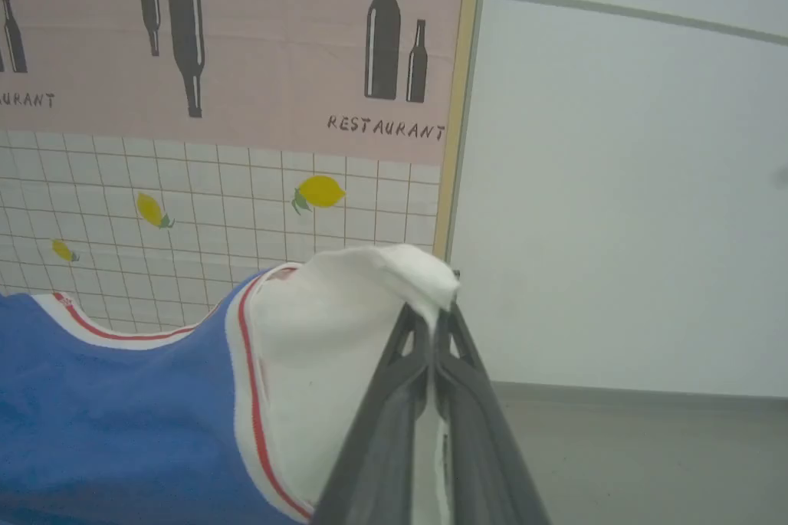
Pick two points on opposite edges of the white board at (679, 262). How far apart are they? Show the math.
Real span ≈ 72.6 cm
Endpoints: (665, 391), (706, 31)
Apparent span = √((706 − 665)² + (391 − 31)²) = 362 px
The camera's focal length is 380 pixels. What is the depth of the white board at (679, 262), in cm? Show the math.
Depth = focal length × real span ÷ apparent span = 380 × 72.6 ÷ 362 = 76.2 cm
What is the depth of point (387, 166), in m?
0.521
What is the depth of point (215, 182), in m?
0.534
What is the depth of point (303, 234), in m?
0.562
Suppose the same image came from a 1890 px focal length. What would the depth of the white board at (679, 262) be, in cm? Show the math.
Depth = focal length × real span ÷ apparent span = 1890 × 72.6 ÷ 362 = 379.0 cm
